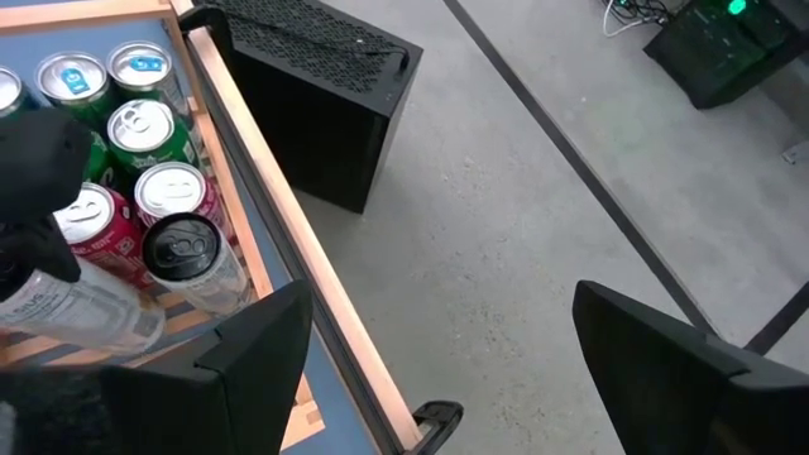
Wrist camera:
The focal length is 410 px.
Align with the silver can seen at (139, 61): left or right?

left

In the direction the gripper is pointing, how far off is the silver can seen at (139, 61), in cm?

30.2 centimetres

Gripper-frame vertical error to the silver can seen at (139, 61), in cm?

up by 6.9 centimetres

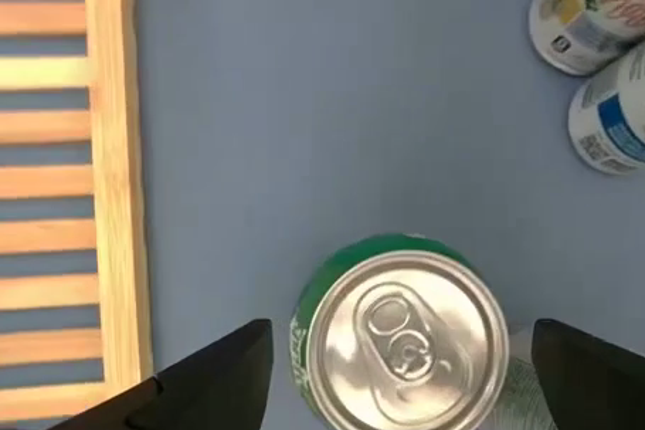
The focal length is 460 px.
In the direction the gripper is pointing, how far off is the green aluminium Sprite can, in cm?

1.4 centimetres

